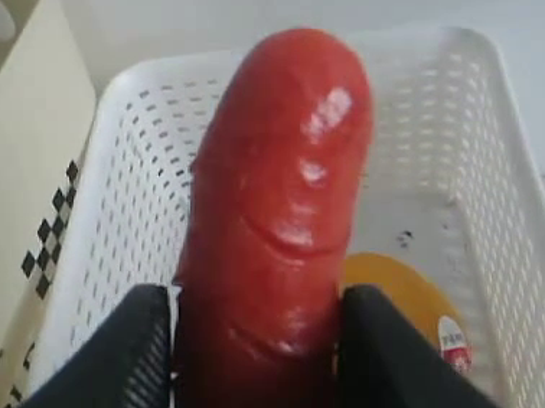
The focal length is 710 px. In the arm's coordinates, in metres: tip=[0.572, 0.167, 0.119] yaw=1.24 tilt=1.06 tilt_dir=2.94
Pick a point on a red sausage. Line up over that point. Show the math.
Red sausage: at (276, 212)
Going straight down, the gripper lands at: (260, 338)
Error right in the picture: about 0.009 m
Error up in the picture: about 0.005 m
Picture right, in the arm's axes = (cos(yaw), sin(yaw)) = (cos(1.24), sin(1.24)) = (0.325, 0.946)
Picture up, in the arm's axes = (-sin(yaw), cos(yaw)) = (-0.946, 0.325)
Move = error right * picture right + error up * picture up = 0.009 * (0.325, 0.946) + 0.005 * (-0.946, 0.325) = (-0.002, 0.010) m
Goal = tip + move = (0.572, 0.167) + (-0.002, 0.010) = (0.570, 0.177) m
Length of the move = sqrt((-0.002)^2 + 0.010^2) = 0.010 m
Lined up before the move (within 0.02 m)? 0.010 < 0.02, so yes
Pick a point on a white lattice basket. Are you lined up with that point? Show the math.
White lattice basket: at (485, 196)
Going straight down, the gripper lands at: (260, 338)
Error right in the picture: about 0.063 m
Error up in the picture: about 0.101 m
Picture right, in the arm's axes = (cos(yaw), sin(yaw)) = (cos(1.24), sin(1.24)) = (0.325, 0.946)
Picture up, in the arm's axes = (-sin(yaw), cos(yaw)) = (-0.946, 0.325)
Move = error right * picture right + error up * picture up = 0.063 * (0.325, 0.946) + 0.101 * (-0.946, 0.325) = (-0.075, 0.092) m
Goal = tip + move = (0.572, 0.167) + (-0.075, 0.092) = (0.497, 0.259) m
Length of the move = sqrt((-0.075)^2 + 0.092^2) = 0.119 m
Lined up (within 0.02 m)? 0.119 >= 0.02, so no
